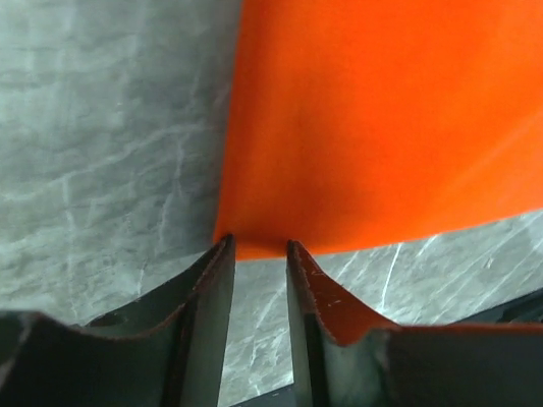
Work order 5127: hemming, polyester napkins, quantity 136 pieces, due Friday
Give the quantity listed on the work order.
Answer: 136 pieces
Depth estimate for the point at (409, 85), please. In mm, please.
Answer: About 135 mm
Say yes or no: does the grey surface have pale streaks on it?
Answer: Yes, the grey surface has pale, vein-like streaks.
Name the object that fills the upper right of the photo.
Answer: an orange piece of fabric
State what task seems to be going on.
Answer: gripping or folding a cloth
